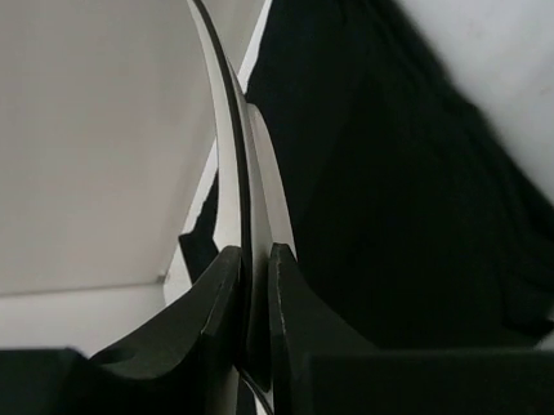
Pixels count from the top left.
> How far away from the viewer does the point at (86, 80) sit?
about 21.5 inches
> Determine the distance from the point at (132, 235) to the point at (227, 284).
about 30.3 inches
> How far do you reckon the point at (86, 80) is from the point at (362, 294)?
about 15.3 inches
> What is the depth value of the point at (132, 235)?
about 33.2 inches
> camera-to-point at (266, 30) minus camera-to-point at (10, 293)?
about -16.8 inches
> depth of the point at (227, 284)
about 4.3 inches
